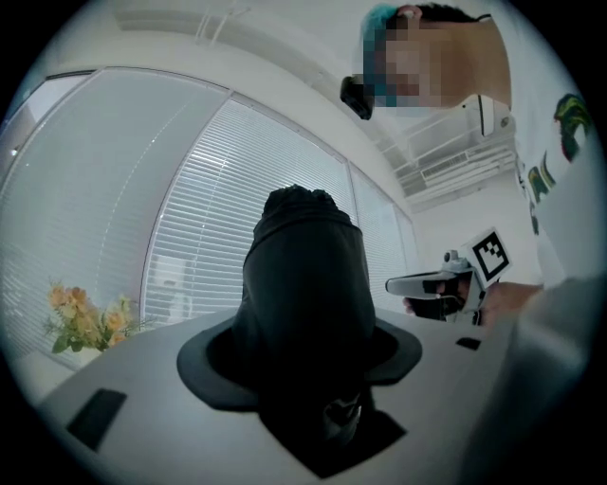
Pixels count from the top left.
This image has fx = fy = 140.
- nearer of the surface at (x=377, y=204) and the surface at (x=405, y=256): the surface at (x=377, y=204)
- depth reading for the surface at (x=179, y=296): 13 in
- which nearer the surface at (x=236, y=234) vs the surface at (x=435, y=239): the surface at (x=236, y=234)
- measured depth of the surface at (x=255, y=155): 25 in
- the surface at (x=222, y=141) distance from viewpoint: 21 in
